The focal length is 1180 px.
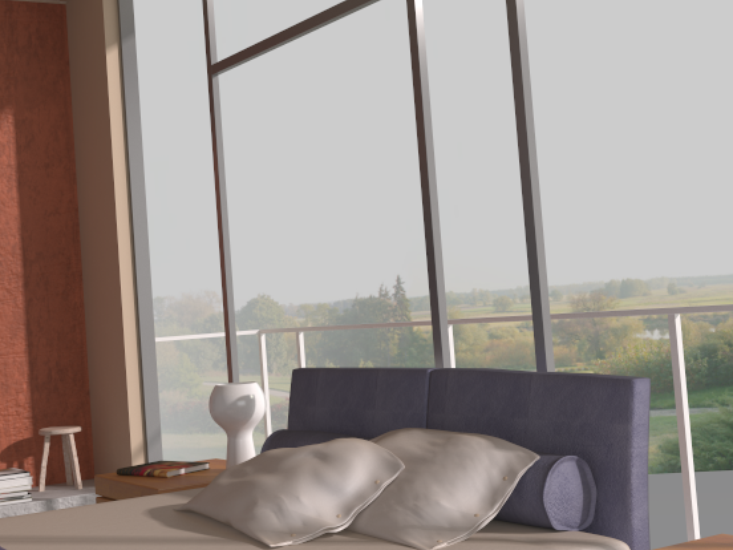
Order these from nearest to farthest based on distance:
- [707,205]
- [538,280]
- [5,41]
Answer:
[538,280]
[5,41]
[707,205]

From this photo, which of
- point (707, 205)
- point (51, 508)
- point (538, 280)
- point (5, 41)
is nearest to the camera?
point (538, 280)

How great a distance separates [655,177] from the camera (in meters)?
23.0

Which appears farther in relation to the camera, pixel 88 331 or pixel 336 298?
pixel 336 298

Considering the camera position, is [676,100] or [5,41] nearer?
[5,41]

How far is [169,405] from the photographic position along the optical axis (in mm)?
23676

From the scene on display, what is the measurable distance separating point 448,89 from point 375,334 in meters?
5.03

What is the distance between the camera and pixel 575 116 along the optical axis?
2310 cm

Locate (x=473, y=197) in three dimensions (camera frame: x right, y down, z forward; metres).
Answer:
(2.08, -1.52, 23.25)

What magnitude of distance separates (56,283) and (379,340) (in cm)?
1663

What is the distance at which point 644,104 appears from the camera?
23.0 metres

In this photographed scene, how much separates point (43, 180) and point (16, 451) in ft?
5.23

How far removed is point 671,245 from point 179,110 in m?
10.0

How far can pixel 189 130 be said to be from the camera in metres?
23.8

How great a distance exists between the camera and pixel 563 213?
75.8 ft

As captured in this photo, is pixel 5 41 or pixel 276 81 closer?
pixel 5 41

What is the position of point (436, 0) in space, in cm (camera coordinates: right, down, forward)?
(138, -544, 2340)

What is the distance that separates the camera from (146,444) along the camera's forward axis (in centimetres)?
651

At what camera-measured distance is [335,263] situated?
2346 cm

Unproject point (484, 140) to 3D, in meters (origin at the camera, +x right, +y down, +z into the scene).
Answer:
(2.29, -2.64, 23.25)

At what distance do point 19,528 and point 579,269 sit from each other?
2019 centimetres

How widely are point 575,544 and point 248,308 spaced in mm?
20925

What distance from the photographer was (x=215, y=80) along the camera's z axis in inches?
228
